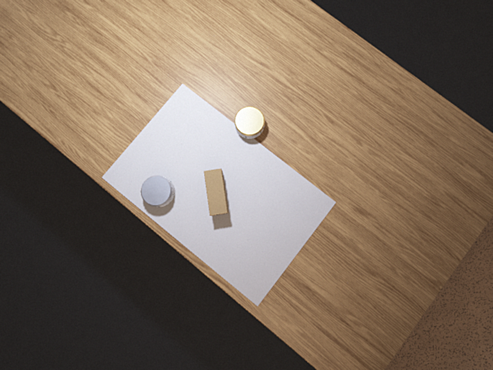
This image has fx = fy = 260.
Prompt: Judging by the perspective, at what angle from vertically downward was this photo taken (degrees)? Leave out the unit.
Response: 6

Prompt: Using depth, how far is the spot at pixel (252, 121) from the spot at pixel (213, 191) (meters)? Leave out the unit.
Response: 0.220

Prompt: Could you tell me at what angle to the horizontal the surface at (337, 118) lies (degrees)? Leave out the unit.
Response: 0

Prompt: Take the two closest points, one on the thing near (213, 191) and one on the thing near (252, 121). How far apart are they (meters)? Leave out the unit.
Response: 0.112

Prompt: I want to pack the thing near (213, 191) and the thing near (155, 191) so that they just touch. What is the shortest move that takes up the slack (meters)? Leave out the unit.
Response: 0.092

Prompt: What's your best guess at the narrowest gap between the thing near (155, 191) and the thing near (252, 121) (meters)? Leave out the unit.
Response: 0.233

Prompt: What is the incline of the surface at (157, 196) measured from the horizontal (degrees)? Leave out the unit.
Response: 0

